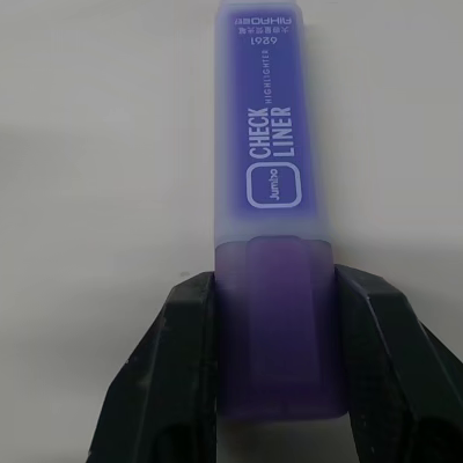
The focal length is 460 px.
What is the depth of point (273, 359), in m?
0.081
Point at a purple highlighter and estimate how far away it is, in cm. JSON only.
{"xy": [280, 364], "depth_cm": 8.1}
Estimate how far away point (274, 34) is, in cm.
11.1
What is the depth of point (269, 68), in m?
0.107
